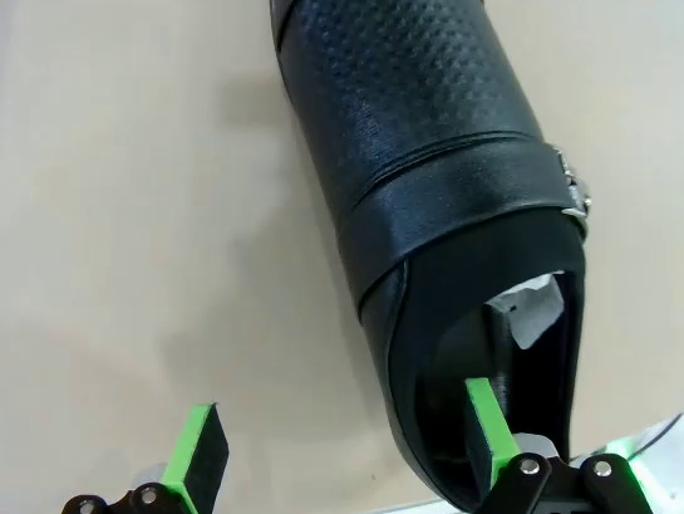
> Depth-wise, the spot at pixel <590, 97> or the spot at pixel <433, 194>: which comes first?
spot at pixel <433, 194>
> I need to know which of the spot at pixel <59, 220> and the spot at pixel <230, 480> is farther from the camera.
spot at pixel <230, 480>
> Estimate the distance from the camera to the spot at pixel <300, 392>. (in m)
0.22
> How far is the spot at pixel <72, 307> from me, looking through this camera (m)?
0.19
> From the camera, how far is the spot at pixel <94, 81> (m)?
0.16
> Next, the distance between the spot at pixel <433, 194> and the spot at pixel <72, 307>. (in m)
0.17
